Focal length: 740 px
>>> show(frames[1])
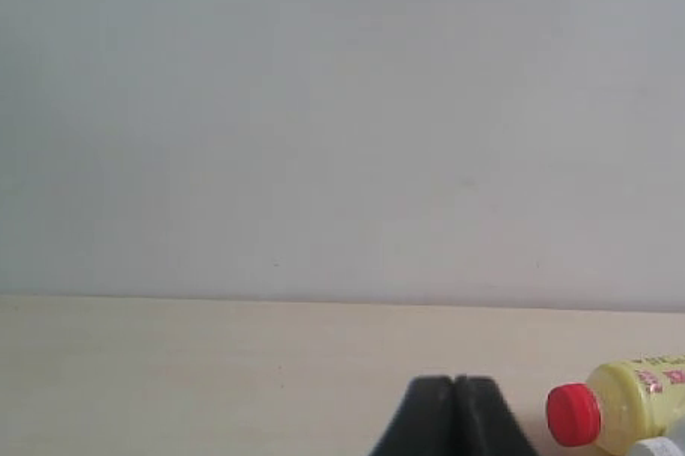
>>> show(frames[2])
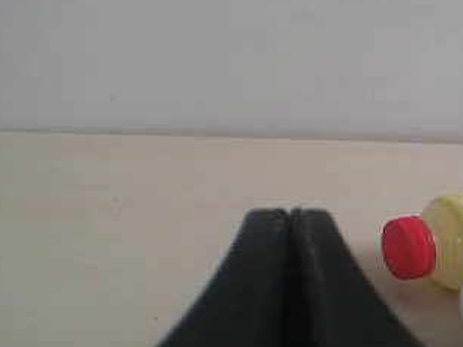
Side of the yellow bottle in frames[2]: right.
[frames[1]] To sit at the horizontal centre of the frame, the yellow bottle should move left.
